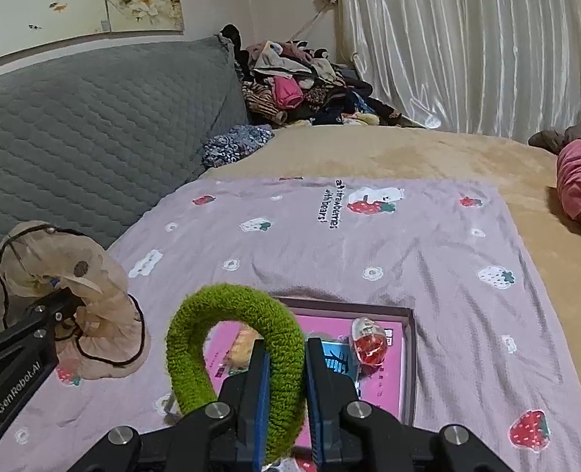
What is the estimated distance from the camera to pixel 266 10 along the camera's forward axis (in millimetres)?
2187

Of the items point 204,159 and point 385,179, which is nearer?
point 385,179

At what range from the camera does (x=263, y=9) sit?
2191mm

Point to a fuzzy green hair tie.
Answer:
[236,350]

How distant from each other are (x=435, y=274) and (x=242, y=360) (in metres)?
0.358

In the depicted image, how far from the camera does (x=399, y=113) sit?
2.013 m

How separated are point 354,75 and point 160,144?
5.635ft

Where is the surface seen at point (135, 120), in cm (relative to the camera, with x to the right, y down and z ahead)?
(-53.0, -41.0, 95.1)

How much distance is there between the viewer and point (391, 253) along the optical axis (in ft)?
1.925

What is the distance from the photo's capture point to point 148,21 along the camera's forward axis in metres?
1.183

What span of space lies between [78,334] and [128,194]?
2.927 ft

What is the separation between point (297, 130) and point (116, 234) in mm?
1052

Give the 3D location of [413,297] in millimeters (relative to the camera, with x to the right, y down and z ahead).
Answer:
(201, 97, 483)

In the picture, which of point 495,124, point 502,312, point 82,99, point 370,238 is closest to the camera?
point 502,312

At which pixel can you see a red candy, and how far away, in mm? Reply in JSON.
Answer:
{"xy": [370, 345], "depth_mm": 375}

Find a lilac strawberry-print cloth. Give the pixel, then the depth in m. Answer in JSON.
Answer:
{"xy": [344, 257], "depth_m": 0.598}

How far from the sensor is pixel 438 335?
1.364 feet

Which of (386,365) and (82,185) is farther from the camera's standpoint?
(82,185)

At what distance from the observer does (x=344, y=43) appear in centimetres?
216.3

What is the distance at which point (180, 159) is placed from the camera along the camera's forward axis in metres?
1.166
